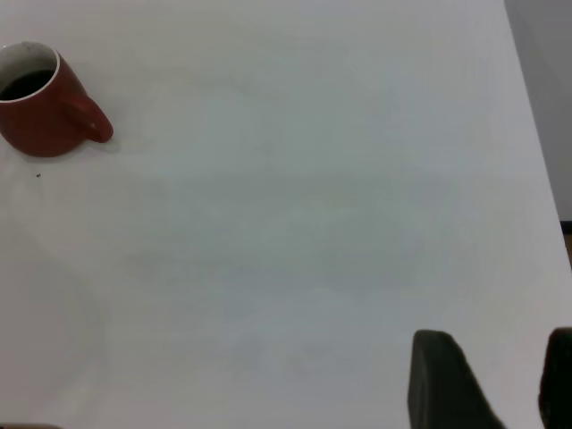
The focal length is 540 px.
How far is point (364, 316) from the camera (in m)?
0.49
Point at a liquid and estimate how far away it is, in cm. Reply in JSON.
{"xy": [29, 84], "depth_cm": 55.6}
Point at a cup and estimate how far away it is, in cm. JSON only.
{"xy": [48, 113], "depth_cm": 52.9}
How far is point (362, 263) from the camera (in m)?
0.52
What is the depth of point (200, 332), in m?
0.48
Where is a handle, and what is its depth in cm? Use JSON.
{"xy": [100, 131], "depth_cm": 55.7}
